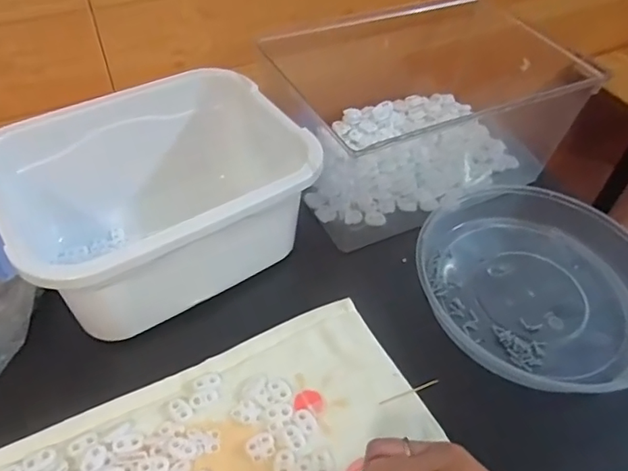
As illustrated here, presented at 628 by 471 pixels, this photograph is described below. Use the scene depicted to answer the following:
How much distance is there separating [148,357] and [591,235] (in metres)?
0.48

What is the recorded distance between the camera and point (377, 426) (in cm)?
39.8

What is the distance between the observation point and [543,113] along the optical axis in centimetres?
60.7

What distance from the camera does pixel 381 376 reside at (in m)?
0.43

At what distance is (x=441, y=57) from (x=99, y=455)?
2.013 feet

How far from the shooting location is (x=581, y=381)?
426mm

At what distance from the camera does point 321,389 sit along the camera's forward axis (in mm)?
423

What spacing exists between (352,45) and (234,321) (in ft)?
1.12

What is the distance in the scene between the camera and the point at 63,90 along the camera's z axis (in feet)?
1.61

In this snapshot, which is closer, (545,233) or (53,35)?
(53,35)

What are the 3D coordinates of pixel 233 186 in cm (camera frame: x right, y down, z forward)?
(-8.9, -5.3, 57.9)

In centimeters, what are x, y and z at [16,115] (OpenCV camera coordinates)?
(-27.0, -10.8, 48.4)

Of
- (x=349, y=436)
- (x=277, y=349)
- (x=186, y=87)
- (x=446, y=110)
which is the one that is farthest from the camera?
(x=446, y=110)

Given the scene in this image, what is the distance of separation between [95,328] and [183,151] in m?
0.21

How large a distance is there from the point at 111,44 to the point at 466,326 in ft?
1.35

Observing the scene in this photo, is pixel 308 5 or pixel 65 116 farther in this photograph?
pixel 308 5

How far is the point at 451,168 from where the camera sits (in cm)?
61.5

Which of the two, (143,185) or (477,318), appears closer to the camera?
(477,318)

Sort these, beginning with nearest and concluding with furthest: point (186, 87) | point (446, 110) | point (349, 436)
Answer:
point (349, 436), point (186, 87), point (446, 110)

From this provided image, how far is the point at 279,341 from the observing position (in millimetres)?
450

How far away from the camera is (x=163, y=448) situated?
37.8 cm

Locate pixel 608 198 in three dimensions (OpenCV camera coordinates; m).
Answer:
(0.658, -0.081, 1.149)

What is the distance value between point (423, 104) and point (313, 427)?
0.44 m
